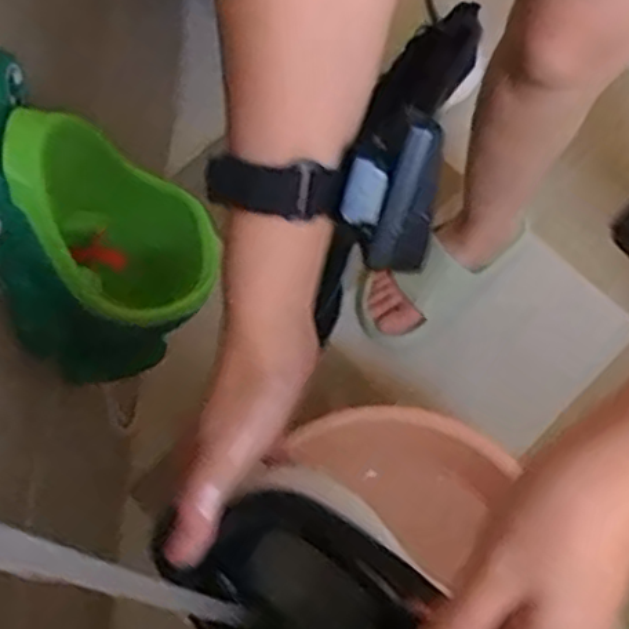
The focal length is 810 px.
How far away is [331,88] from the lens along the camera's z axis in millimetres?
339

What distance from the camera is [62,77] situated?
2.682 ft

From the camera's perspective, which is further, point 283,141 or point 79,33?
point 79,33

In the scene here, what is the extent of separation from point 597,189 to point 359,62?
76.8 cm

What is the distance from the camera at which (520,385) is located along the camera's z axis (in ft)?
3.248

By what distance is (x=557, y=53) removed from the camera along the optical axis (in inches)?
23.81

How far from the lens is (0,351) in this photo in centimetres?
60.7

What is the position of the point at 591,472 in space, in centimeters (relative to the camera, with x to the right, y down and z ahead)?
(9.4, 5.3, 27.4)

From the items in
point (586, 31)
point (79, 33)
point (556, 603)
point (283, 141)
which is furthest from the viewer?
point (79, 33)

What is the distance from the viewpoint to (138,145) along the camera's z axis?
41.38 inches

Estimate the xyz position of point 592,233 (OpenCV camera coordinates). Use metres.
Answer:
(0.348, -0.101, 1.006)

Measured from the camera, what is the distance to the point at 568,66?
612 millimetres

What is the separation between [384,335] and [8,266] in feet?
1.615

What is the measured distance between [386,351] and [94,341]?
0.389 metres

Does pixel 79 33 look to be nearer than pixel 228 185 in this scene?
No

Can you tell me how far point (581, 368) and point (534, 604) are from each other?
0.747 m

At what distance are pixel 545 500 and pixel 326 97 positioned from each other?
0.183m

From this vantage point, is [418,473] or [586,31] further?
[418,473]

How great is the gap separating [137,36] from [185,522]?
2.599 feet

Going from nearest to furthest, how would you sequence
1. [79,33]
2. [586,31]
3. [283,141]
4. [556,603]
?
[556,603]
[283,141]
[586,31]
[79,33]

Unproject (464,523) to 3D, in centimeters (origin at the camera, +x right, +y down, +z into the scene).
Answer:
(16.4, 22.8, 88.9)

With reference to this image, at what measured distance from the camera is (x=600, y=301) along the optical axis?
99.2 centimetres

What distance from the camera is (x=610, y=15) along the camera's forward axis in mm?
577
